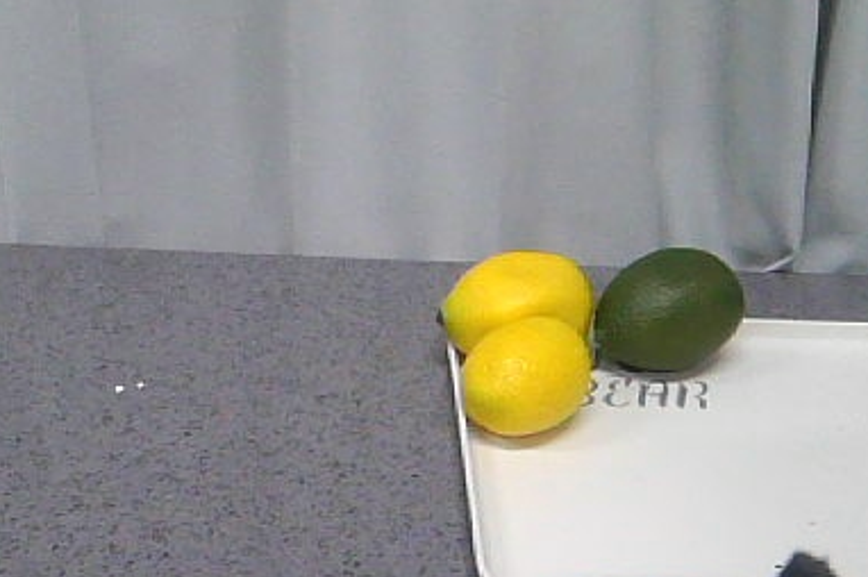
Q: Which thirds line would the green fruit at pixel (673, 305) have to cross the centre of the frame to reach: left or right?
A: Left
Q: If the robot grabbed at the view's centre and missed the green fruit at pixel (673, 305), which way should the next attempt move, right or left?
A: Right
